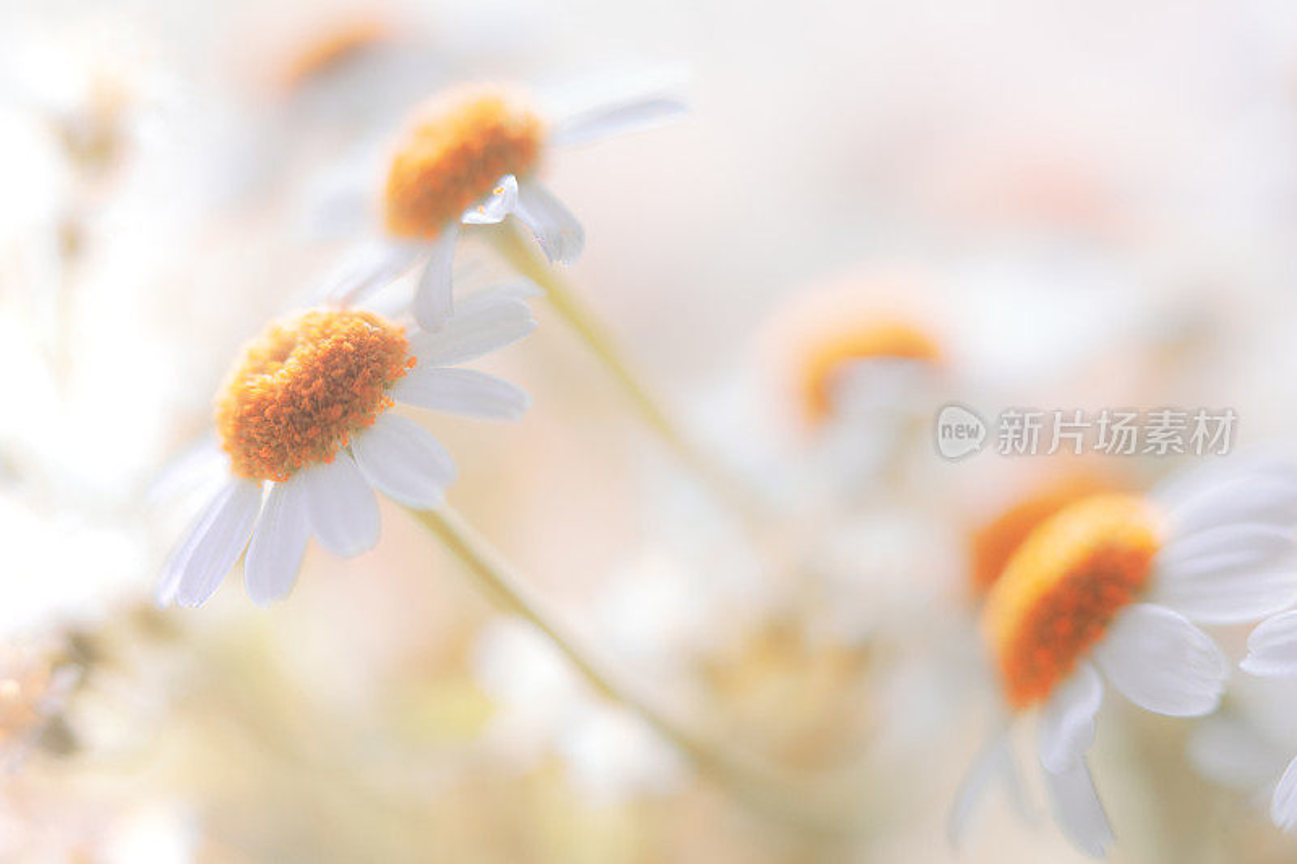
### how big is the orange pollen disc near (1067,590) lengthwise
Report lengths in cm. Number only.
1.1

### How far does the chamomile flower near (334,438) extend at its longest? Report lengths in cm. Number only.
2.2

